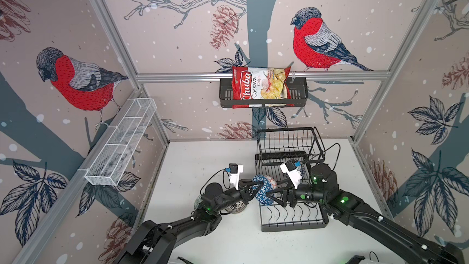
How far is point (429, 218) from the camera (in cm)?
75.9
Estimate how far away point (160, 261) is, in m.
0.435
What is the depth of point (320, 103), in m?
1.094
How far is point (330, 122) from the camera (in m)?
1.200
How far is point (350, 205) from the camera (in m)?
0.550
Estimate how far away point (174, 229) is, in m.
0.503
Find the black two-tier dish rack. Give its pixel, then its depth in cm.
(275, 216), 91.5 cm
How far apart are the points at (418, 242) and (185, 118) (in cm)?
112.4
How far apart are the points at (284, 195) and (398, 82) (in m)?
0.817
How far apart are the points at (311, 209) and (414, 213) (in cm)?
41.3
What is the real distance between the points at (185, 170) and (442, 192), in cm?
110.8
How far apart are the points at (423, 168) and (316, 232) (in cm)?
48.9
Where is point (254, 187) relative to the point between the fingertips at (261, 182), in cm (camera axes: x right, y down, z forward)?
-2.9, 2.2, 0.6
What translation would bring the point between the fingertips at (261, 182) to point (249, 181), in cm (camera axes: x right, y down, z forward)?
-4.9, -0.2, -0.5
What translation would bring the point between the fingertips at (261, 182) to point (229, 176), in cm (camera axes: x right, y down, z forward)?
-11.7, -2.8, -5.3
